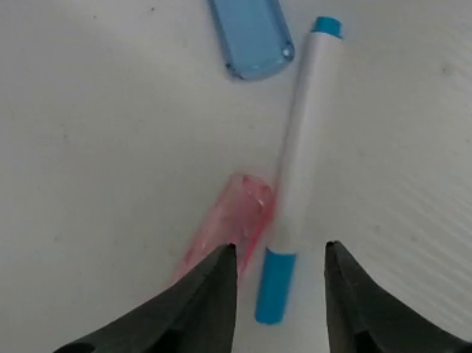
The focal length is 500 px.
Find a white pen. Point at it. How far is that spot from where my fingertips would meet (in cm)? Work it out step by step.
Where the fingertips would meet: at (281, 253), depth ≈ 14.9 cm
White pen: at (323, 48), depth ≈ 19.4 cm
Ahead = object depth − fingertip depth = 19.4 − 14.9 = 4.5 cm
Right of the fingertips ≈ 1.5 cm
Down from the fingertips ≈ -7.3 cm
Straight-line distance = √(ahead² + right² + down²) = √(4.5² + 1.5² + (-7.3)²) = 8.7 cm
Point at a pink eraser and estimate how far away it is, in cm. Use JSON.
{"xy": [238, 216], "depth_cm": 20.0}
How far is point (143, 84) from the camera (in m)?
0.21
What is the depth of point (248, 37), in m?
0.19
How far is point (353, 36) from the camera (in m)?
0.19
